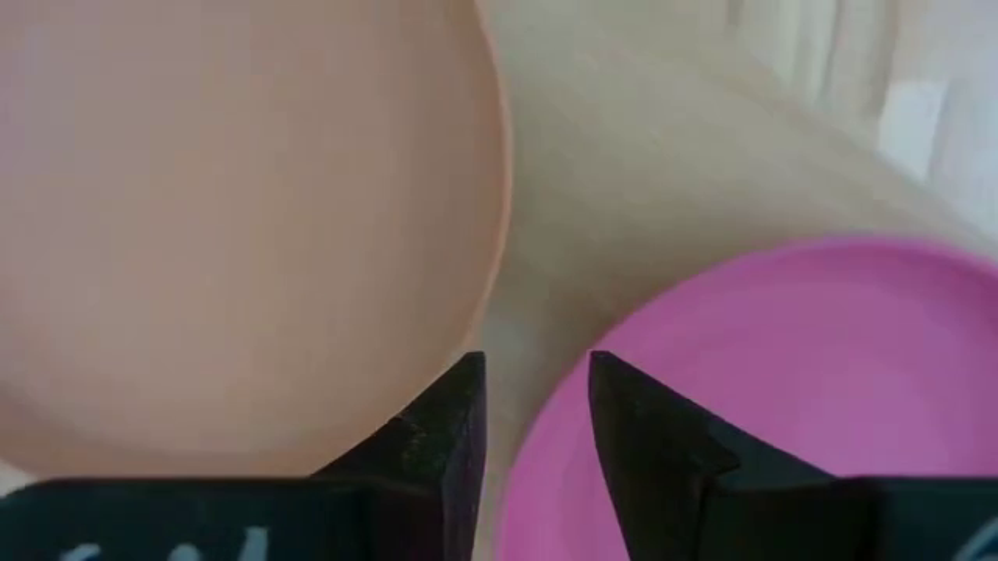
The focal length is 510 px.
Input: How far forward of the tool tip is the shelf board at column 657, row 141, along the tool axis, in millimetres? Digits only.
Output: 62
Input: Please report the distance between the fingertips and the magenta plate at column 780, row 391. [millimetres] Digits only.
Output: 107
Input: alignment move for the shelf board at column 657, row 141, in millimetres?
Output: right: 38; up: 43
Input: The terracotta plate at column 234, row 217: lateral and vertical shift needed to align the TCP, in millimetres?
Output: left: 89; up: 22
Input: how far do I still have to push forward to be even with the terracotta plate at column 234, row 217
[millimetres] Digits only.
Output: 52
